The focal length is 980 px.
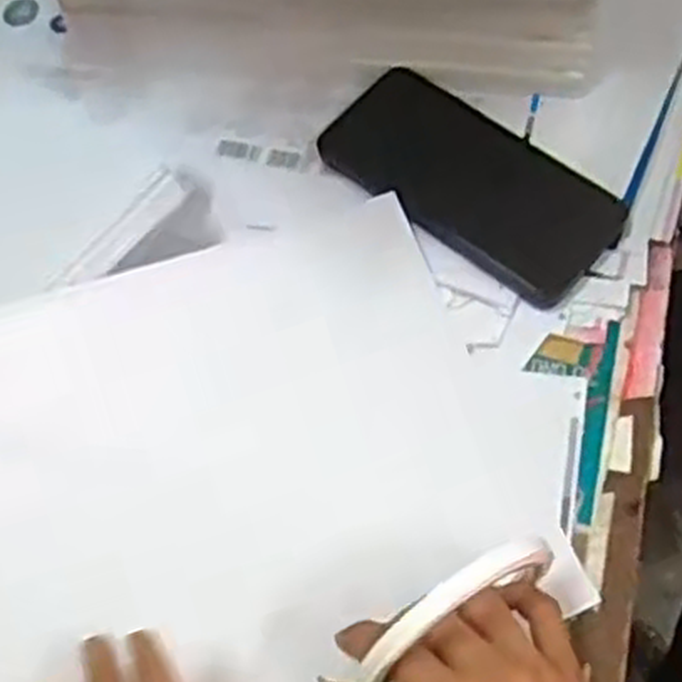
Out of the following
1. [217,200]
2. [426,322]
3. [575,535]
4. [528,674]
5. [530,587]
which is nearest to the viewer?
[528,674]

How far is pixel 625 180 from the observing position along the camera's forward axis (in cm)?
53.0

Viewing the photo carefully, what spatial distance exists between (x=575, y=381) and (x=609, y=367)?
0.065 feet

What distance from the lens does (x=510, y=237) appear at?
0.527m

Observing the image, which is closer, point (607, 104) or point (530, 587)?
point (530, 587)

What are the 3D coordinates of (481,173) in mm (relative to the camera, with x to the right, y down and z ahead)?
(79, -94, 544)

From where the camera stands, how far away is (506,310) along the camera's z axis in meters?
0.511

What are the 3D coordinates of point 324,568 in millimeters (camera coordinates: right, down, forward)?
(-7, 104, 447)

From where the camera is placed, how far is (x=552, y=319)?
509 mm

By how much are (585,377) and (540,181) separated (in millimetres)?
117

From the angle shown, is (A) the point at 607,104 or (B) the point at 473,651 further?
(A) the point at 607,104

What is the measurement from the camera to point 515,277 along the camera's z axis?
51.8cm

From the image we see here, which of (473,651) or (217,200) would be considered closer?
(473,651)

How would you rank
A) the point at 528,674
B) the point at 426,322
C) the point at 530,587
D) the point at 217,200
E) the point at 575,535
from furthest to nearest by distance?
1. the point at 217,200
2. the point at 426,322
3. the point at 575,535
4. the point at 530,587
5. the point at 528,674

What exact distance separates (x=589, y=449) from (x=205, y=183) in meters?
0.261

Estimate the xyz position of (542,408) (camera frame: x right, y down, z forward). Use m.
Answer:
(0.102, 0.034, 0.490)

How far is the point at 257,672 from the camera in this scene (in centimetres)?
42.8

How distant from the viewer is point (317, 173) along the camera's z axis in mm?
561

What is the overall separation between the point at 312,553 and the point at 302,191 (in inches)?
8.27

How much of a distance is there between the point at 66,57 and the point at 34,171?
8.8 centimetres

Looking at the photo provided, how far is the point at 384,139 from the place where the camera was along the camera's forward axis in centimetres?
55.9

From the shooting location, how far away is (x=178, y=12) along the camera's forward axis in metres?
0.586

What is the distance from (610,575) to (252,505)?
0.557ft
